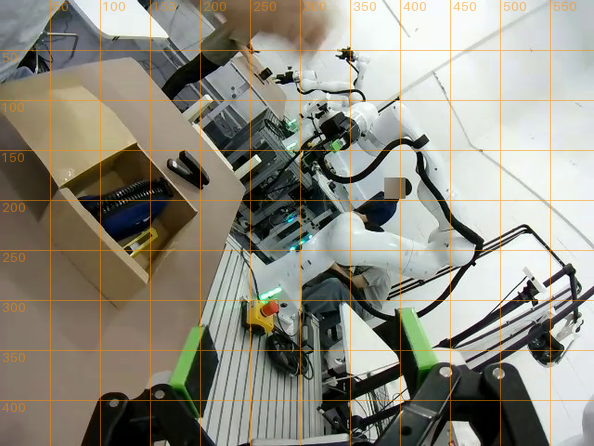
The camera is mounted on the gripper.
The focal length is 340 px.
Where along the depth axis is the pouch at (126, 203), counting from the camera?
45.1 cm

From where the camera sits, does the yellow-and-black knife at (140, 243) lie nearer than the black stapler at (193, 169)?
yes

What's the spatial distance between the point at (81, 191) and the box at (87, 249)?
15.0 cm

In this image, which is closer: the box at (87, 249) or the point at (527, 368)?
the box at (87, 249)

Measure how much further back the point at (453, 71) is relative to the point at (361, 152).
112.0 cm

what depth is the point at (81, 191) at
48.8 cm

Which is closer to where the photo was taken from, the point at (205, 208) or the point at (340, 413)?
the point at (205, 208)

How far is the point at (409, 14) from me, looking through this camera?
335.2 cm

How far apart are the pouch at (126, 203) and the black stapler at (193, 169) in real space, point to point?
37.9 cm

